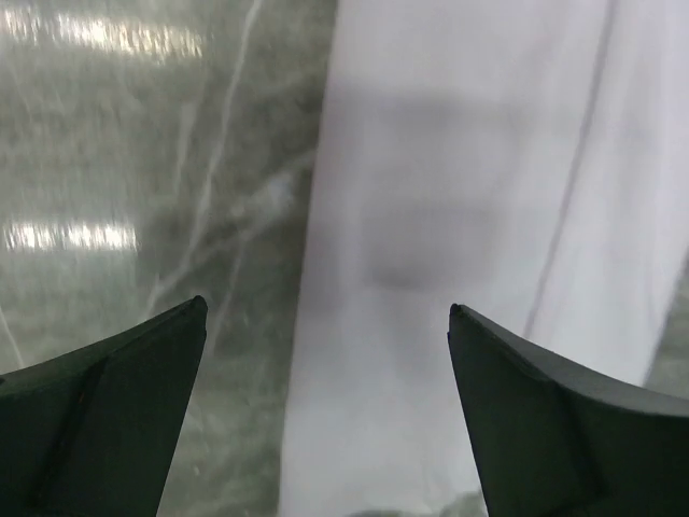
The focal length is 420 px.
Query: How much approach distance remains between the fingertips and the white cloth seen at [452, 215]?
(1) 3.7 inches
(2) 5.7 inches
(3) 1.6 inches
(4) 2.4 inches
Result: (4)
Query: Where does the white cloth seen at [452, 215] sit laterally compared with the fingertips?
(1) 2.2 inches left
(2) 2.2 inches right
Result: (2)
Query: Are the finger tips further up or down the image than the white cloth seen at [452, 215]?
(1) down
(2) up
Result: (1)
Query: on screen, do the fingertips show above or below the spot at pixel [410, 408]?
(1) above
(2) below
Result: (1)
